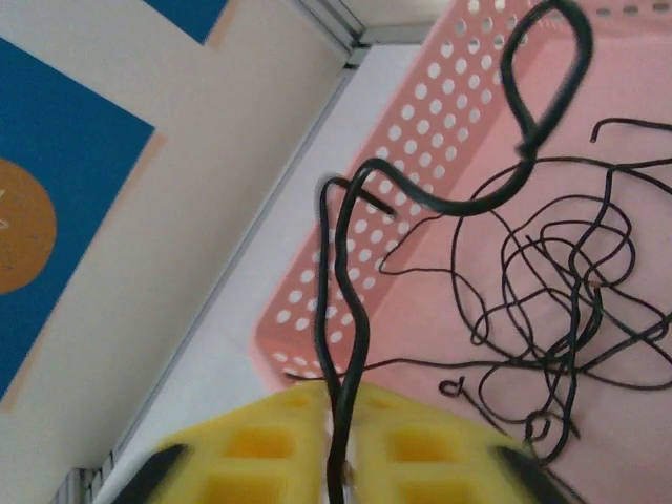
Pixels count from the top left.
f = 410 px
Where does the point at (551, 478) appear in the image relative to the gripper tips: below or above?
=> In the image, the point at (551, 478) is below the gripper tips.
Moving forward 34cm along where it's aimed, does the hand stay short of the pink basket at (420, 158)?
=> Nope.
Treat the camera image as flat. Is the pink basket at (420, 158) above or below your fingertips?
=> The pink basket at (420, 158) appears above the fingertips in the camera image.
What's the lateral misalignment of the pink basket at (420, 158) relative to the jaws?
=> 5.3cm right to line up with the pink basket at (420, 158).
